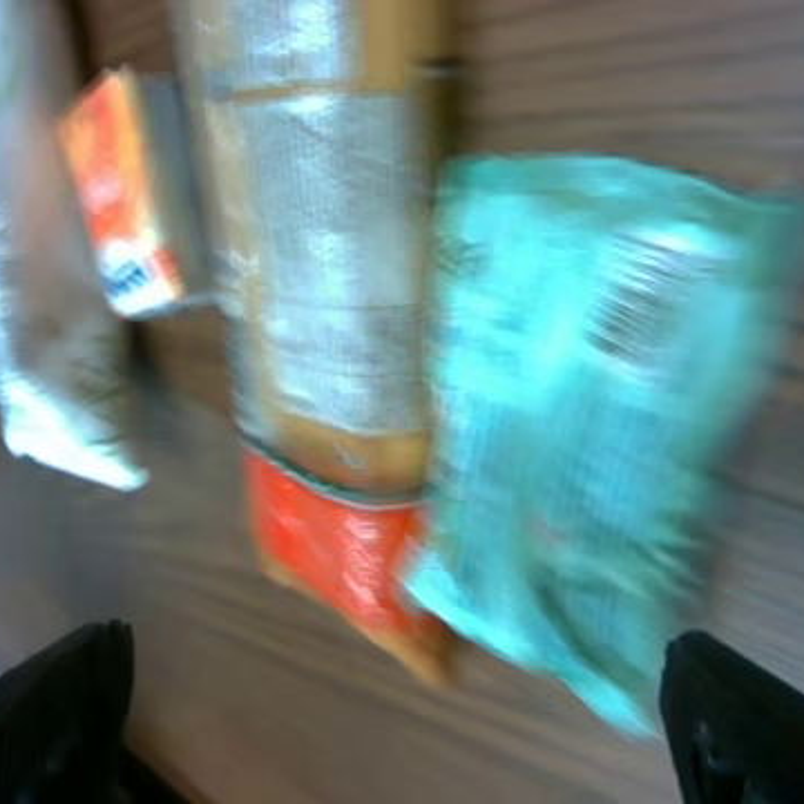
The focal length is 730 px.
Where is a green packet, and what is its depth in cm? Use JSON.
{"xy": [619, 269], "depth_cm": 14.4}
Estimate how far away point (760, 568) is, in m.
0.17
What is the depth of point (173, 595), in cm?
35.5
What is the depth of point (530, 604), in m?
0.17
